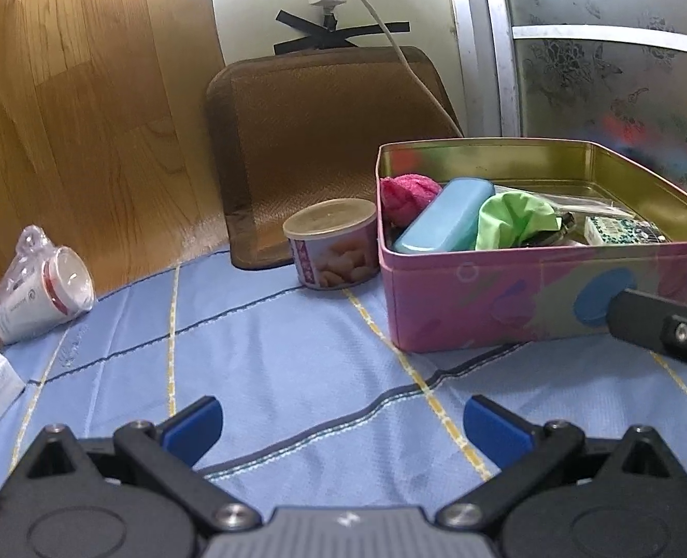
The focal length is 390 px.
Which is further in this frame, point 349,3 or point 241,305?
point 349,3

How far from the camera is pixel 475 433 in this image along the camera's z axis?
0.392 ft

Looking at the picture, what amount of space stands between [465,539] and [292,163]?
49.4 cm

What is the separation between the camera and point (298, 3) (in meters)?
0.445

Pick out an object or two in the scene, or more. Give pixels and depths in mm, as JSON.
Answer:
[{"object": "green cloth", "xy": [515, 218], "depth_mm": 264}, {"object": "light blue case", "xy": [445, 215], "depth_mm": 309}, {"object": "pink tin", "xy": [546, 291], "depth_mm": 206}, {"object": "small snack can", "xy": [331, 243], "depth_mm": 305}, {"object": "brown mat", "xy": [333, 135], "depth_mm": 498}]

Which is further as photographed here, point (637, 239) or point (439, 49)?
point (439, 49)

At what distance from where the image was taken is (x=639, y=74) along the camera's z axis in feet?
1.129

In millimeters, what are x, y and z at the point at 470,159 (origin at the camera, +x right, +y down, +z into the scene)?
(159, -153, 454)

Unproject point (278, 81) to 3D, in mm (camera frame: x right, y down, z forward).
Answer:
(-85, -263, 459)

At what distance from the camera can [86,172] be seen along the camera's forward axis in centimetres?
41.8

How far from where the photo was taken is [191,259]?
0.466 m

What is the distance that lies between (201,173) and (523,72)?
535 millimetres

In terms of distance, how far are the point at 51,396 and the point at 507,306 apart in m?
0.364

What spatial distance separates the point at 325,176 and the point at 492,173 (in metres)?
0.222

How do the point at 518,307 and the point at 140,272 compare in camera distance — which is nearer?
the point at 518,307

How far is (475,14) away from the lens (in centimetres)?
51.7

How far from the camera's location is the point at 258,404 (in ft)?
0.724

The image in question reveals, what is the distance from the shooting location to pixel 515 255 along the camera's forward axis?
0.644 ft
